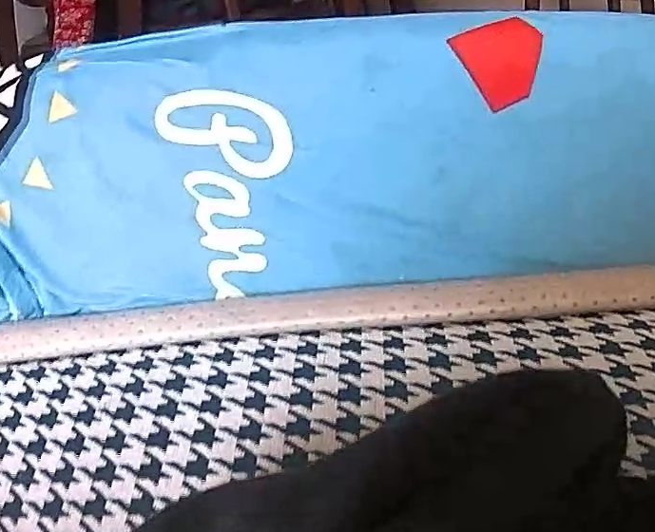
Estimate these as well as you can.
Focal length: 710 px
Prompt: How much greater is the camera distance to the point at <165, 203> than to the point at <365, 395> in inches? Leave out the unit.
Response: 2.8

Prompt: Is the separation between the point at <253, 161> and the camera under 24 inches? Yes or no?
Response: yes

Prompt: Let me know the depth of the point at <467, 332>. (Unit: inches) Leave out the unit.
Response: 15.8

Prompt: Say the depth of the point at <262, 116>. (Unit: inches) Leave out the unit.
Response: 16.4

